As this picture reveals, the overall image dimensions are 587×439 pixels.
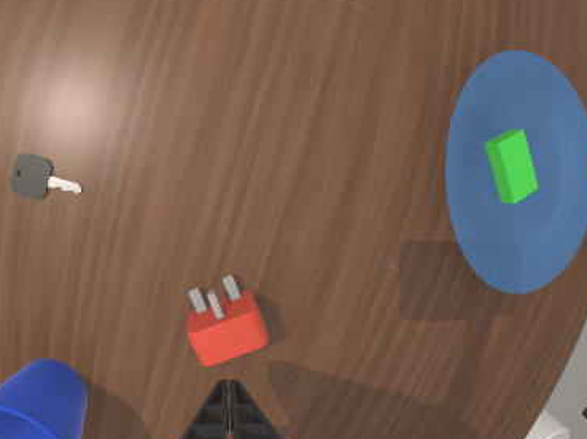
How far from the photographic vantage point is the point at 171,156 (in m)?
0.215

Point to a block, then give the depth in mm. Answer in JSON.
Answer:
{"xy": [511, 166], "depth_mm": 248}

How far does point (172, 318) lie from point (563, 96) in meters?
0.351

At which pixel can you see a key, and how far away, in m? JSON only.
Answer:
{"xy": [37, 177], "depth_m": 0.194}

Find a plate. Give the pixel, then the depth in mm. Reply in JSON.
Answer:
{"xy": [560, 164], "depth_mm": 279}

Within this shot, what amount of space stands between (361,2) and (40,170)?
0.231m

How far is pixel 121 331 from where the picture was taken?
0.223 meters

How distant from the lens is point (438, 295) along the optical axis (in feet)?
0.890

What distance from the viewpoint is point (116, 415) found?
0.231 meters

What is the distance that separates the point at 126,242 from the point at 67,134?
7.7cm

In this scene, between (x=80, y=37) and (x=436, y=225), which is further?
(x=436, y=225)

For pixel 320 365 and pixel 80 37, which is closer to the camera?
pixel 80 37

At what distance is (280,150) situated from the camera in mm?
229

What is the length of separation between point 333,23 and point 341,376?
0.792ft

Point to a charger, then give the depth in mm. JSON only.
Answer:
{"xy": [225, 325], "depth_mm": 200}

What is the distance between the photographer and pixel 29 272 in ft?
0.667

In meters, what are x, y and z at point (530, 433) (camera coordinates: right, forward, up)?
(0.293, 0.346, -0.235)

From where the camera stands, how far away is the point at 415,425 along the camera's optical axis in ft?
0.955

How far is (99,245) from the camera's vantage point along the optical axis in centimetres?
21.2

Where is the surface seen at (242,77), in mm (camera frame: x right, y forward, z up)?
(-28, 217, 85)
